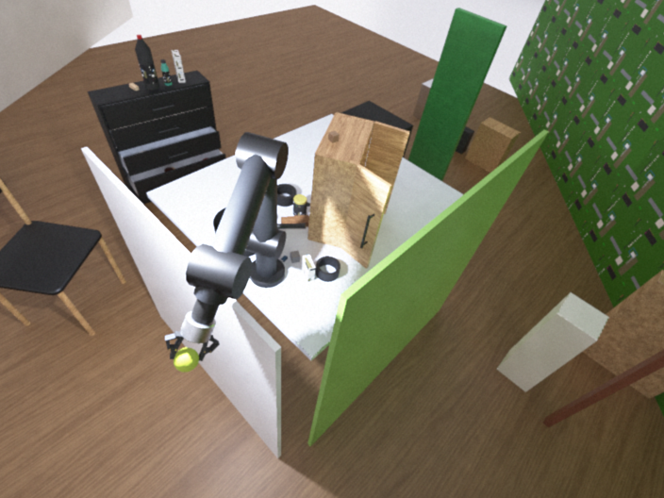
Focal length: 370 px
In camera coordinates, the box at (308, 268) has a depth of 1.39 m.
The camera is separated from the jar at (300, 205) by 1.62 m.
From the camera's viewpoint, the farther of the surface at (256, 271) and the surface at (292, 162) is the surface at (292, 162).
